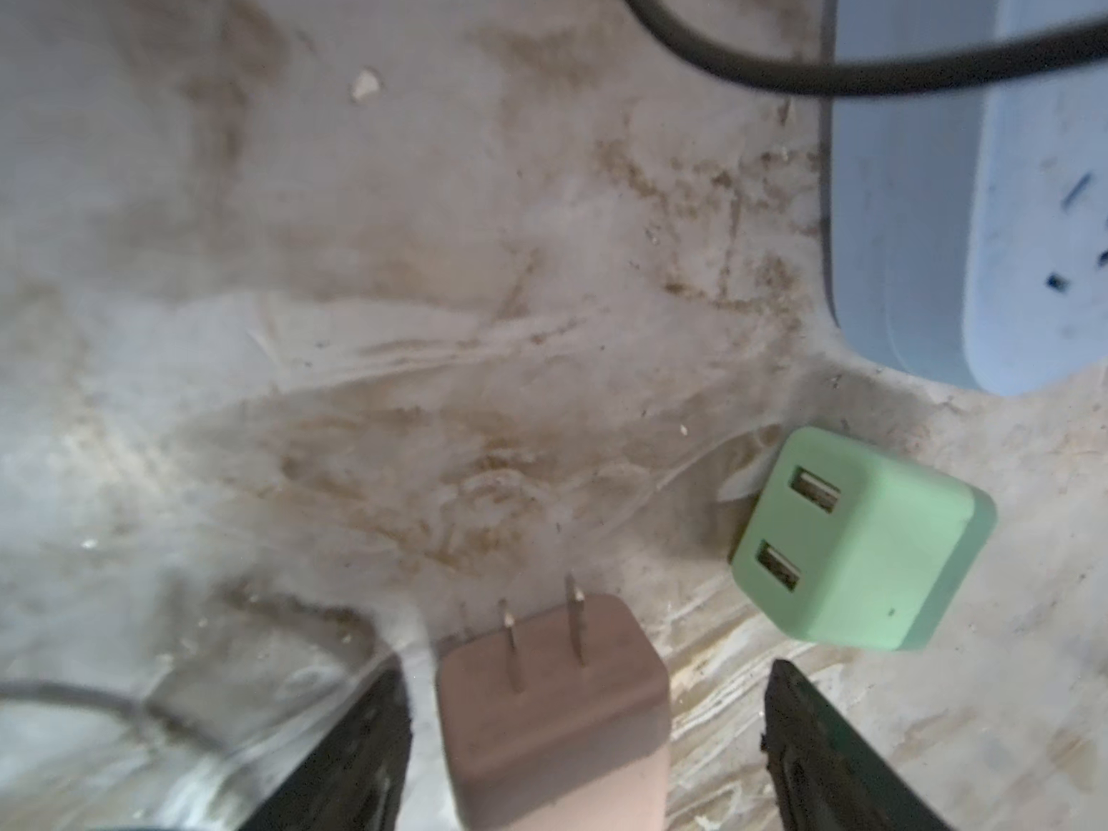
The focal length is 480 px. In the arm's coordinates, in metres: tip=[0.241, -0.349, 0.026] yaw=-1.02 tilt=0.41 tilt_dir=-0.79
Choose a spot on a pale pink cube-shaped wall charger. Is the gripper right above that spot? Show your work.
Pale pink cube-shaped wall charger: at (549, 724)
Spot straight below the gripper: (580, 691)
Gap right in the picture ≈ -0.010 m
Gap up in the picture ≈ 0.012 m (as if seen from straight overhead; perspective puts the point's pixel below the landing spot)
Picture right, in the arm's axes = (cos(yaw), sin(yaw)) = (cos(-1.02), sin(-1.02)) = (0.523, -0.852)
Picture up, in the arm's axes = (-sin(yaw), cos(yaw)) = (0.852, 0.523)
Move = gap right · picture right + gap up · picture up = -0.010 · (0.523, -0.852) + 0.012 · (0.852, 0.523) = (0.005, 0.015) m
New position = tip + move = (0.241, -0.349) + (0.005, 0.015) = (0.246, -0.334) m
Length of the move = √(0.005² + 0.015²) = 0.016 m
Lined up (within 0.02 m)? 0.016 < 0.02, so yes
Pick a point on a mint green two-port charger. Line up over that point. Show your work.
Mint green two-port charger: at (861, 546)
Spot straight below the gripper: (580, 691)
Gap right in the picture ≈ 0.054 m
Gap up in the picture ≈ 0.025 m
Picture right, in the arm's axes = (cos(yaw), sin(yaw)) = (cos(-1.02), sin(-1.02)) = (0.523, -0.852)
Picture up, in the arm's axes = (-sin(yaw), cos(yaw)) = (0.852, 0.523)
Move = gap right · picture right + gap up · picture up = 0.054 · (0.523, -0.852) + 0.025 · (0.852, 0.523) = (0.050, -0.033) m
New position = tip + move = (0.241, -0.349) + (0.050, -0.033) = (0.291, -0.382) m
Length of the move = √(0.050² + (-0.033)²) = 0.060 m
Lined up before moving (within 0.02 m)? 0.060 ≥ 0.02, so no
